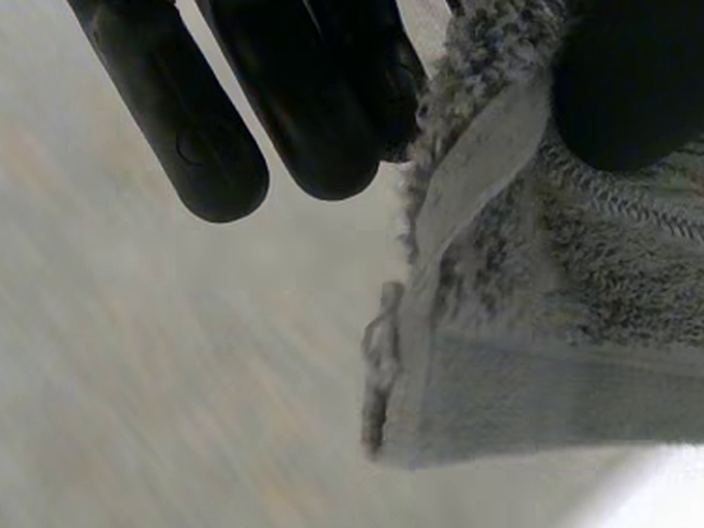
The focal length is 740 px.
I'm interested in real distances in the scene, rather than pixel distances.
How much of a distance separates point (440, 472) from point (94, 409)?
9.39 inches

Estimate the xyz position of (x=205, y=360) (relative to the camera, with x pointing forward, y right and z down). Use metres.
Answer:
(0.515, -0.098, 0.064)

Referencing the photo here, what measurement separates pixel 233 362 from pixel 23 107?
0.223m

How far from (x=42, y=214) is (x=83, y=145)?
0.053 metres

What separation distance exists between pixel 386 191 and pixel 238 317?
135 mm

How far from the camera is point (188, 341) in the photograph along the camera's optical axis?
51.5 cm

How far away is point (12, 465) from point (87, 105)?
241mm

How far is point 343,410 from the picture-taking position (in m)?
0.522

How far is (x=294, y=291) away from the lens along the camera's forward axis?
0.521 metres

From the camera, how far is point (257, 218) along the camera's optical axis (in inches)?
20.47

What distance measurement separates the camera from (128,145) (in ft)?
1.685

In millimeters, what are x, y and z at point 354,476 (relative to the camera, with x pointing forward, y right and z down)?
(522, 3, 146)

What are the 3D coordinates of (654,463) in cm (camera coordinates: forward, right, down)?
(51.8, 21.6, 14.2)

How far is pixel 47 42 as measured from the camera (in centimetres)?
51.0

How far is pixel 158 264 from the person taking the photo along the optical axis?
0.514 m

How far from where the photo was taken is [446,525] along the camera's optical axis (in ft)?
1.727

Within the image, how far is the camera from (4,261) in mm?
506

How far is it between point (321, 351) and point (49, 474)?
191 mm
